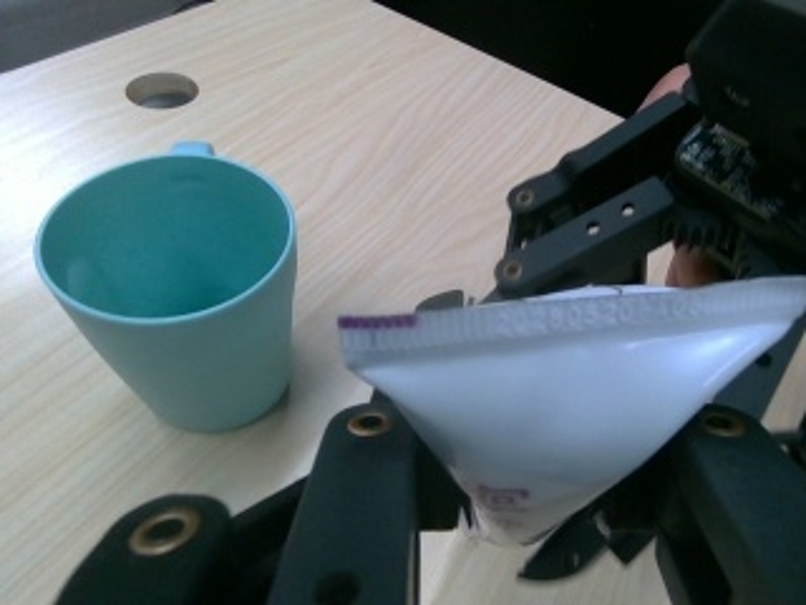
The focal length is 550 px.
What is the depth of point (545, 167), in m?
0.437
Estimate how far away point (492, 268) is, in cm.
35.9
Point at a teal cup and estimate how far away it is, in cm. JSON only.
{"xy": [164, 248], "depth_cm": 25.3}
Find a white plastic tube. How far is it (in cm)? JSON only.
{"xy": [547, 386], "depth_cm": 6.7}
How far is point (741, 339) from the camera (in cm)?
6.6
